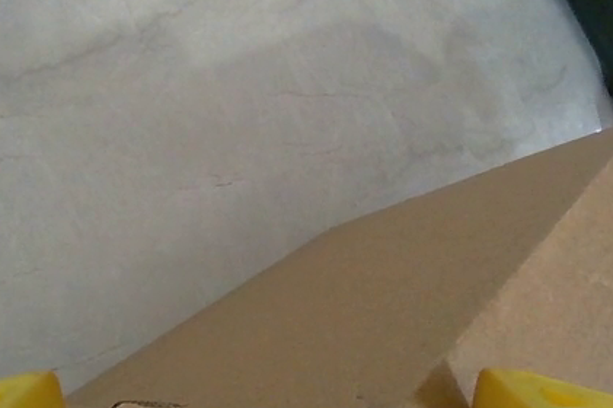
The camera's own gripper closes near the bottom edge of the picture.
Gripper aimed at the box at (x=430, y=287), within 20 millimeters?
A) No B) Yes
A
